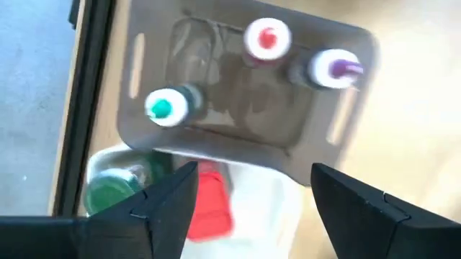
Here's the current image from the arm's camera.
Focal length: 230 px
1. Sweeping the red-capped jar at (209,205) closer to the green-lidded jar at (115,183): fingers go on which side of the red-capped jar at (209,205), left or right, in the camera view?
Right.
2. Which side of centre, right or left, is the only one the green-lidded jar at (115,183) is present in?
Left.
